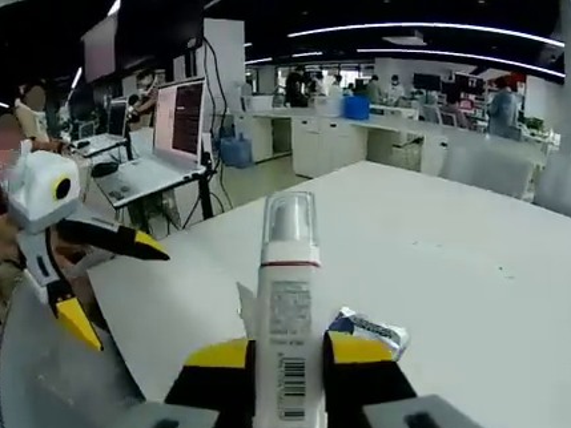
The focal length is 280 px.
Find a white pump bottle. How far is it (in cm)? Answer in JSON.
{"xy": [290, 285], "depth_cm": 11.1}
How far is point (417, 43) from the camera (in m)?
4.414
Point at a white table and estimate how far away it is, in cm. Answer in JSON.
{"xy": [469, 279], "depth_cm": 45.3}
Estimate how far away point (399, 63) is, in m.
4.850
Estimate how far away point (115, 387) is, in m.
0.265
